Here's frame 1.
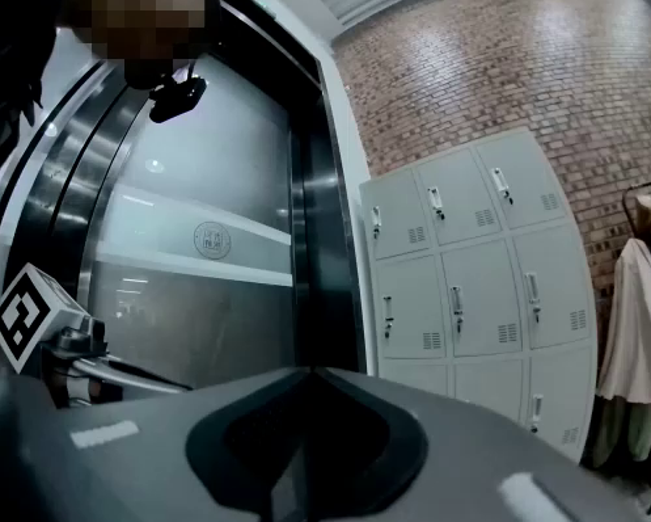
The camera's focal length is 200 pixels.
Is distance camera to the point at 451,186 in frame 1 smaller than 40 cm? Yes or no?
No.
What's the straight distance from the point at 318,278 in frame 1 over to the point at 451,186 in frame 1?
72.7 cm.
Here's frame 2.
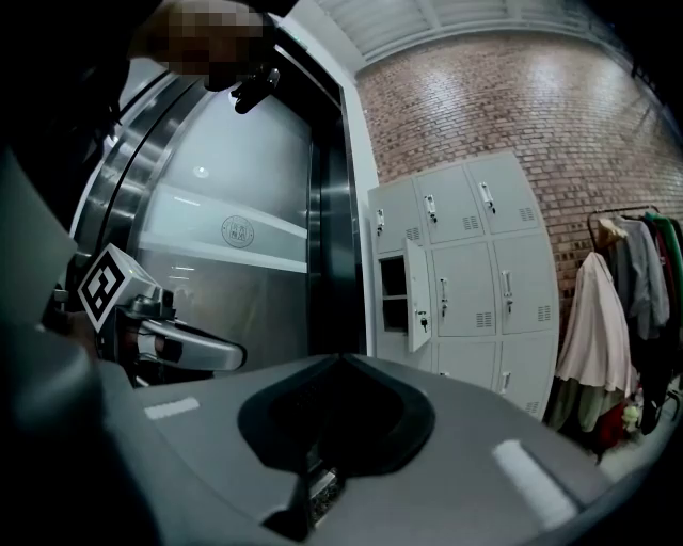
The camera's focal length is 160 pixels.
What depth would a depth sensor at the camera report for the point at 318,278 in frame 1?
87.7 cm.
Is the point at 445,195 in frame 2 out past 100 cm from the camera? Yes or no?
No.
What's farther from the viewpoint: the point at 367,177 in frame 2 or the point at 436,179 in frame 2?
The point at 367,177 in frame 2.
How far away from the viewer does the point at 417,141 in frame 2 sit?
126.0 cm.
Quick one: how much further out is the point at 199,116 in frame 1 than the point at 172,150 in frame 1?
10.2 cm.
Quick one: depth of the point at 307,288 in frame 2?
79.9 cm.
